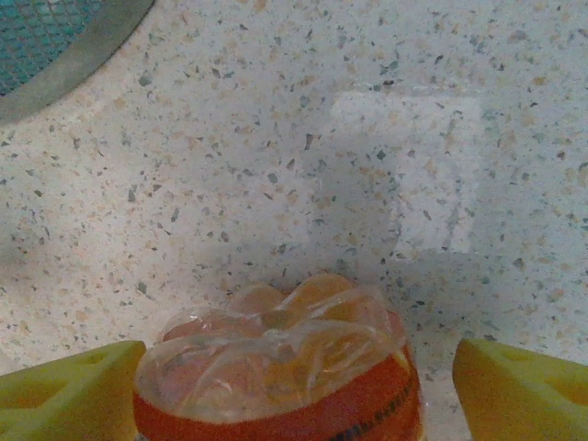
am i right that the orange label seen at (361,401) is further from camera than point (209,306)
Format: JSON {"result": false}
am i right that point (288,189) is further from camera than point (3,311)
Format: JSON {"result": false}
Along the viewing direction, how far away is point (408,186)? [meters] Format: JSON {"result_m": 0.106}
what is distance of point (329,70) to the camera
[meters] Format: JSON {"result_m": 0.105}
